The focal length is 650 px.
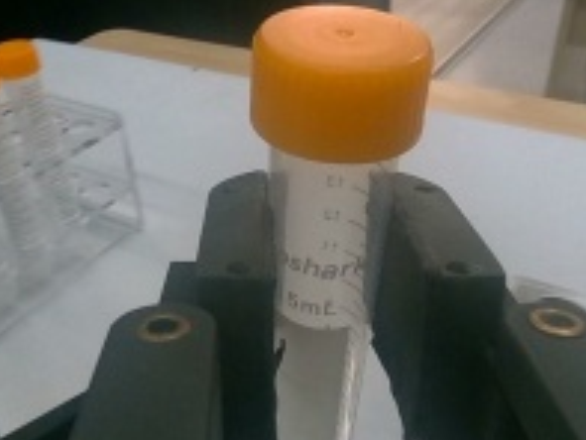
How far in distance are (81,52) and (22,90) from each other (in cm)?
35.2

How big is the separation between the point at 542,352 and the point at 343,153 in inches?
1.17

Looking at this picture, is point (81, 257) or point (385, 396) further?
point (81, 257)

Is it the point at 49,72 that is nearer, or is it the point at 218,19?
the point at 49,72

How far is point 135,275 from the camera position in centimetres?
34.3

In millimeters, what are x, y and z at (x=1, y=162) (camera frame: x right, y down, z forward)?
(-131, -26, 287)

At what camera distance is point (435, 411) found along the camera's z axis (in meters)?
0.081

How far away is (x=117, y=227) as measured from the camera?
375 mm

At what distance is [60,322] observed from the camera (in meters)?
0.315

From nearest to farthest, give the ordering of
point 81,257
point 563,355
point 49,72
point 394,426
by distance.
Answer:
point 563,355, point 394,426, point 81,257, point 49,72

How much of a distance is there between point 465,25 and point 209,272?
279.1 centimetres

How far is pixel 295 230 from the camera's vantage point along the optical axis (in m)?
0.080

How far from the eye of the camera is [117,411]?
0.189 feet

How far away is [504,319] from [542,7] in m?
3.069

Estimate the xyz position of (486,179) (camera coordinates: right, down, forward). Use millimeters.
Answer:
(120, -25, 406)

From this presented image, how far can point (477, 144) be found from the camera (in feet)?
1.445

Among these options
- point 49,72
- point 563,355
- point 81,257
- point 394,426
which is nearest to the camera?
point 563,355

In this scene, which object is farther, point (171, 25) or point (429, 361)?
point (171, 25)

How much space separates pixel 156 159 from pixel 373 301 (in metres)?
0.370

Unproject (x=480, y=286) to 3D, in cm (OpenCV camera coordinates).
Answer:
(2.2, 0.8, 7.5)

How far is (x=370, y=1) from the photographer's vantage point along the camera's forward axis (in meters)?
1.990

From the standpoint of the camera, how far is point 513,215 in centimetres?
37.4
